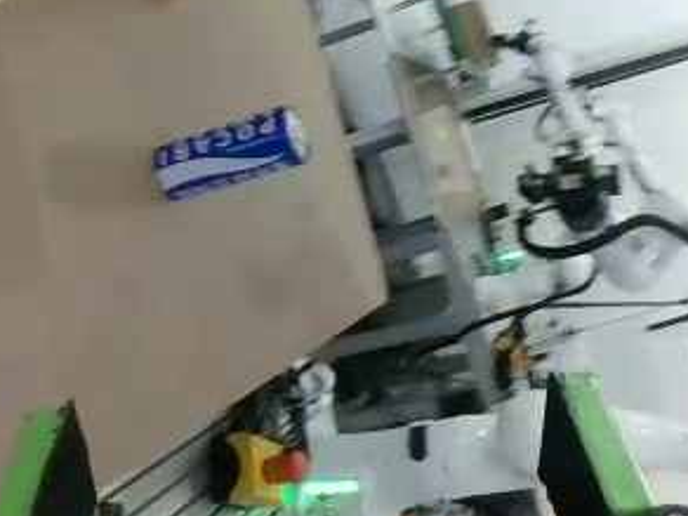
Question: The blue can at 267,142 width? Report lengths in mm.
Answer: 52 mm

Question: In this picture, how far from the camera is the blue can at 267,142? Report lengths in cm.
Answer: 70.9 cm

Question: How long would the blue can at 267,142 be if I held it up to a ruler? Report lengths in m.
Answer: 0.132 m

